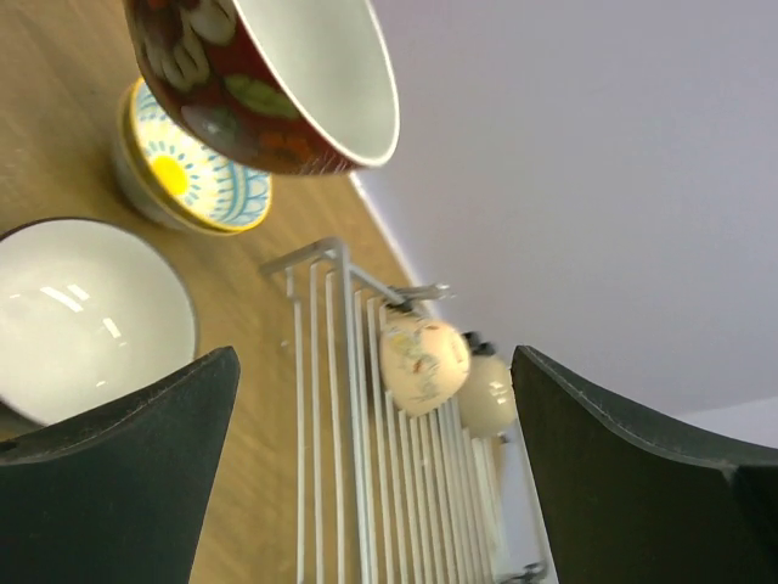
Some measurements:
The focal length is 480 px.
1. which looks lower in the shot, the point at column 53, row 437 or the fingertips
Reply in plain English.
The point at column 53, row 437 is lower in the shot.
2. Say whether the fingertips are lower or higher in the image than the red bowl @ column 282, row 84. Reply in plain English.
The fingertips are lower in the image.
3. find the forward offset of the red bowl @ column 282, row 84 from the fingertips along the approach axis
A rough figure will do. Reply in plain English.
In the pointing direction, the distance still to close between the jaws and the red bowl @ column 282, row 84 is 5cm.
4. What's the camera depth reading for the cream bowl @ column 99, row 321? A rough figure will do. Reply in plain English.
Along the camera's viewing axis, the cream bowl @ column 99, row 321 is 27cm out.
